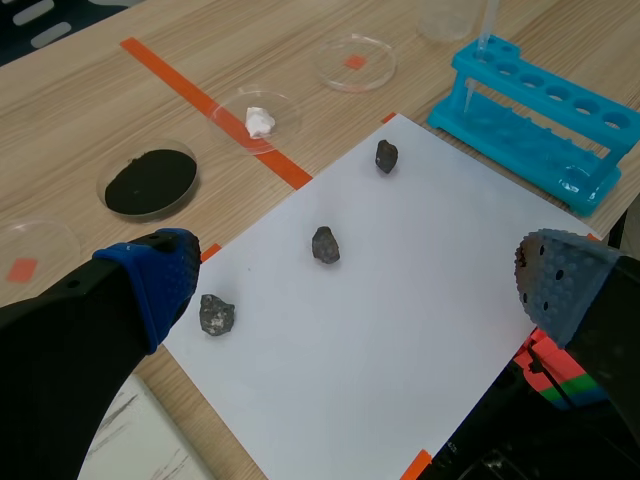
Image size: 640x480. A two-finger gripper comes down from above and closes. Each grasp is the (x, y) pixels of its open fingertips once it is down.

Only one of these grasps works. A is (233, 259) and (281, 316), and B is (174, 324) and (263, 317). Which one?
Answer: B

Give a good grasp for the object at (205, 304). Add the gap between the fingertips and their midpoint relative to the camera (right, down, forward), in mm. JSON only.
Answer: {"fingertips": [[190, 317], [247, 321]], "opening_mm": 42, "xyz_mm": [-75, 51, 280]}

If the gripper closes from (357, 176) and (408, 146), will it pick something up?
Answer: Yes

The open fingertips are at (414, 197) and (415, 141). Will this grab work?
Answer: No

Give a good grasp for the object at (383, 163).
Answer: [[363, 159], [408, 165]]

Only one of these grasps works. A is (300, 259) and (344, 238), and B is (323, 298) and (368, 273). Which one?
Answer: A

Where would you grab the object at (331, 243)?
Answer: [[299, 259], [347, 241]]

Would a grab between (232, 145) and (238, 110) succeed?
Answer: No

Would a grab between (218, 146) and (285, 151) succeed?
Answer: No

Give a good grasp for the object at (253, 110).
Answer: [[236, 126], [284, 125]]

